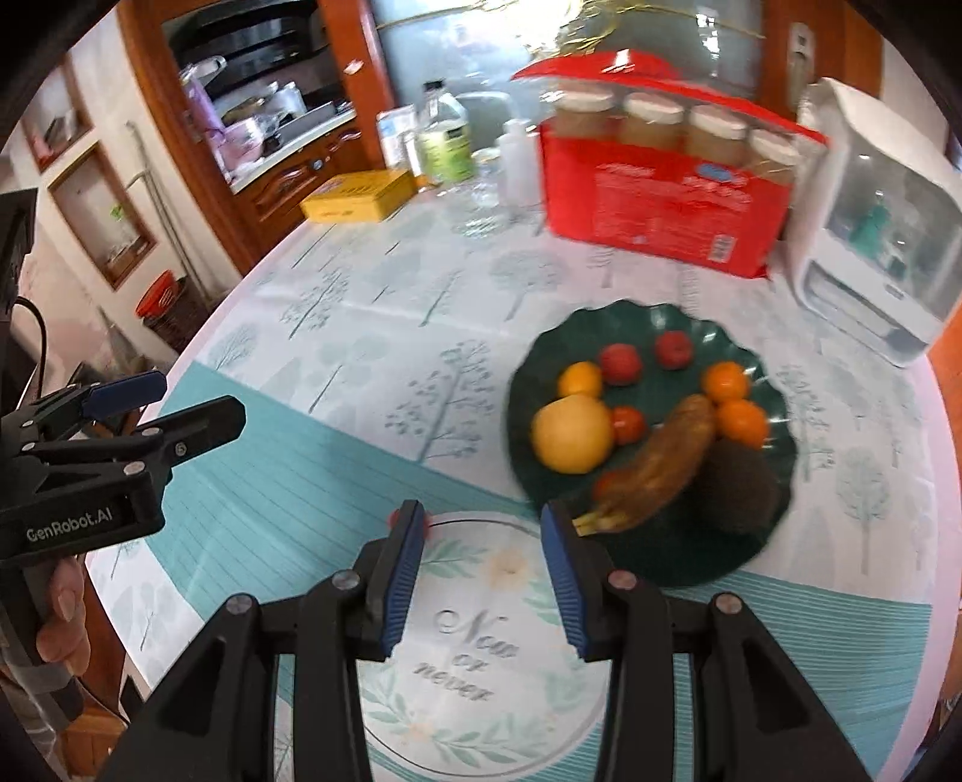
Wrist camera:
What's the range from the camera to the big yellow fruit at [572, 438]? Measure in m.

Approx. 0.224 m.

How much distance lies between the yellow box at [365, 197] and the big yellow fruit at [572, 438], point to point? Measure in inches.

Approx. 18.7 in.

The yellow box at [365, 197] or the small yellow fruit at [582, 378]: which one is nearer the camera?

The small yellow fruit.

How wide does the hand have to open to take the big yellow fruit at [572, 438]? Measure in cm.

Approx. 5.4 cm.

